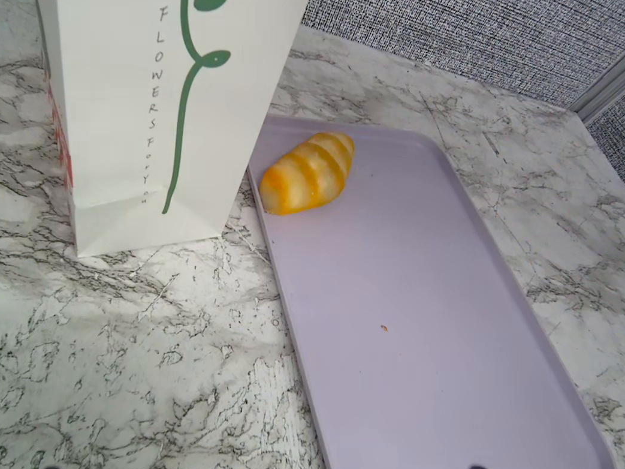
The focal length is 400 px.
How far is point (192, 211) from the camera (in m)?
0.292
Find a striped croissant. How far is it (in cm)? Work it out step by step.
Position in the image: (301, 182)
Endpoints: (293, 149), (326, 203)
Size in pixels = √((326 − 293)² + (203 − 149)²) = 63 px
True size ≈ 5.4 cm
Depth = focal length × true size ÷ size in pixels = 400 × 5.4 ÷ 63 = 34.3 cm
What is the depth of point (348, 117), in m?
0.482
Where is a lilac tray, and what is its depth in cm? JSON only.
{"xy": [437, 382], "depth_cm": 33.1}
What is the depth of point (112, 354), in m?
0.259
